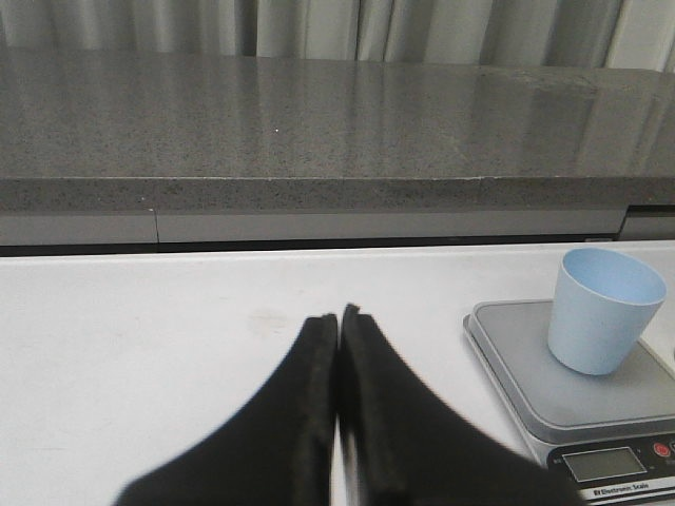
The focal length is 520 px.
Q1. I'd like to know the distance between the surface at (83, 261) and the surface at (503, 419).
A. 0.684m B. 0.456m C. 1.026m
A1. B

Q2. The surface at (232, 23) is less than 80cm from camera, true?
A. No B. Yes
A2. A

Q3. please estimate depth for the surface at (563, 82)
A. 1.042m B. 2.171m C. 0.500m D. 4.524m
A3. A

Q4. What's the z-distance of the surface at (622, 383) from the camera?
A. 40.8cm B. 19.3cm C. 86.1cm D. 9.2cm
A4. A

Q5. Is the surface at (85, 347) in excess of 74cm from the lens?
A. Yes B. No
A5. B

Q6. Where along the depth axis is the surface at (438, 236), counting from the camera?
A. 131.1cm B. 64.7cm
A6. B

